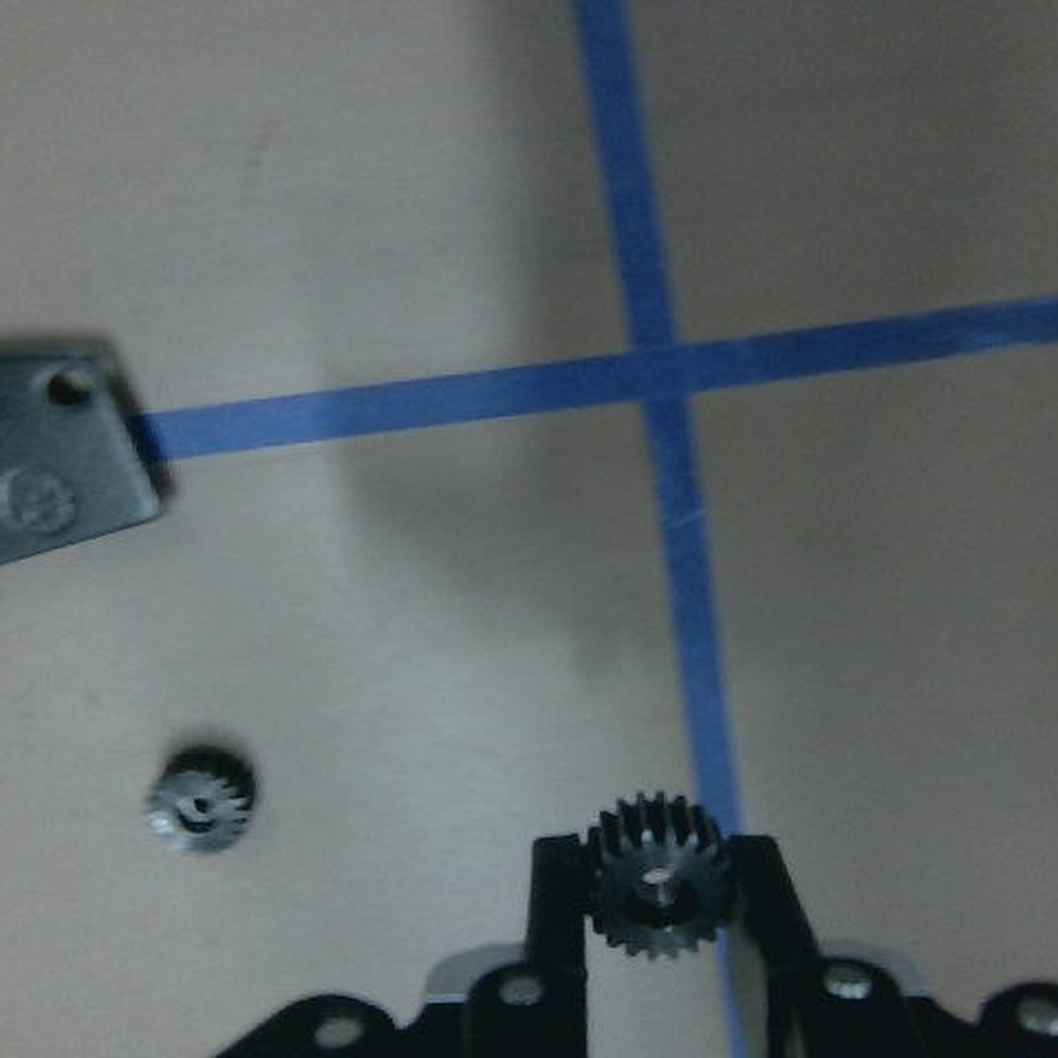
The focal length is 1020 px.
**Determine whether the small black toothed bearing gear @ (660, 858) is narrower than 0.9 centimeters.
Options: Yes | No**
No

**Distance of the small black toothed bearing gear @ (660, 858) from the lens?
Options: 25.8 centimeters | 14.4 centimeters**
14.4 centimeters

